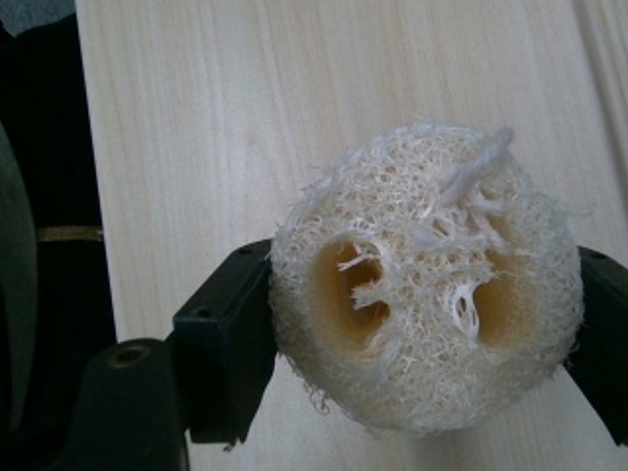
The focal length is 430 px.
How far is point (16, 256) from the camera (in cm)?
26.8
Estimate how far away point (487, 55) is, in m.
0.172
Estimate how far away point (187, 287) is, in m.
0.173
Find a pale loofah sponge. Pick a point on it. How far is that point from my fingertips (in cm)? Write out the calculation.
Where the fingertips would meet: at (405, 260), depth ≈ 11.2 cm
Pale loofah sponge: at (426, 295), depth ≈ 6.9 cm
Forward = object depth - fingertip depth = 6.9 - 11.2 = -4.3 cm
Right of the fingertips ≈ 0.0 cm
Down from the fingertips ≈ 0.3 cm
Straight-line distance = √(forward² + right² + down²) = √((-4.3)² + 0.0² + 0.3²) = 4.3 cm
